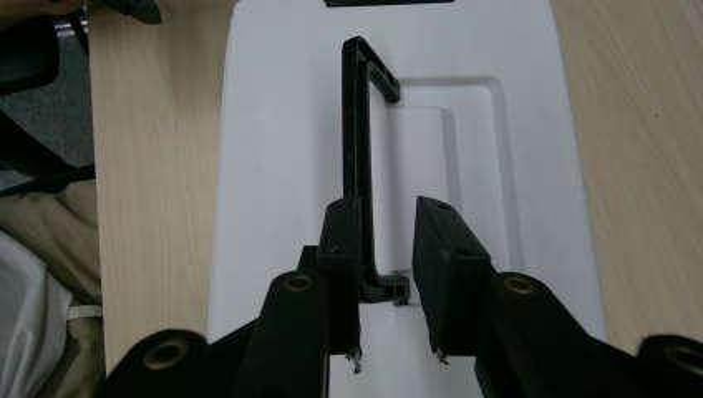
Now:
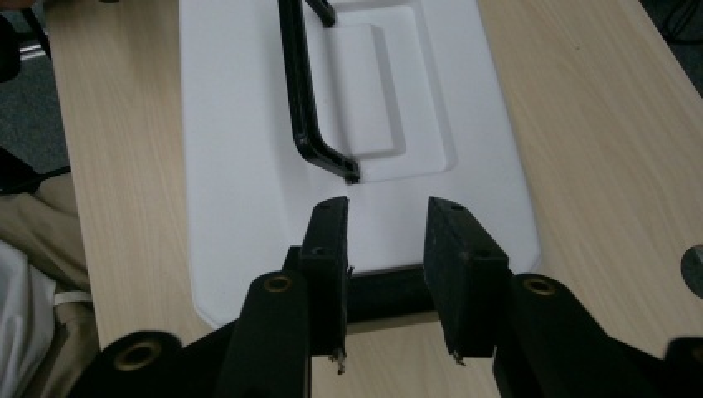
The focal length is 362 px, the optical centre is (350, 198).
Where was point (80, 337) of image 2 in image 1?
[90, 355]
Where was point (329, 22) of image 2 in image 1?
[392, 99]
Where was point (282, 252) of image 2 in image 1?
hidden
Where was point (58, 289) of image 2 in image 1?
[74, 302]
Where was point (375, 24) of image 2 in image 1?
[445, 107]
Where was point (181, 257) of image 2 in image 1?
[199, 299]
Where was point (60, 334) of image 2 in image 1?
[71, 349]
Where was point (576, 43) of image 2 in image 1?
[655, 110]
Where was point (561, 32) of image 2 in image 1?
[639, 95]
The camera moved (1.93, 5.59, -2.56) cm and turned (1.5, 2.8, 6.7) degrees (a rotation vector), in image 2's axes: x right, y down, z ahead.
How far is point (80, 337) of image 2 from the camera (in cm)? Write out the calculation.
In image 1: (90, 355)
Lens distortion: small
With the camera's turn undone = (90, 355) rotated by (-1.5, -2.8, -6.7) degrees = (81, 404)
Shift in y = 404 - 337 = 67 px
Pixels from centre = 404 - 198 = 206 px
Depth = (focal length × move down - pixels from centre × move ahead) / shift = (362 × 5.59 - 206 × (-2.56)) / 67 = (2023.58 - (-527.36)) / 67 = 2550.94 / 67 = 38.1 cm
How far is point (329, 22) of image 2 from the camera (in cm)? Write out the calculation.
In image 1: (392, 99)
Lens distortion: small
With the camera's turn undone = (392, 99) rotated by (-1.5, -2.8, -6.7) degrees = (363, 106)
Shift in y = 106 - 22 = 84 px
Pixels from centre = 106 - 198 = -92 px
Depth = (focal length × move down - pixels from centre × move ahead) / shift = (362 × 5.59 - (-92) × (-2.56)) / 84 = (2023.58 - 235.52) / 84 = 1788.06 / 84 = 21.3 cm
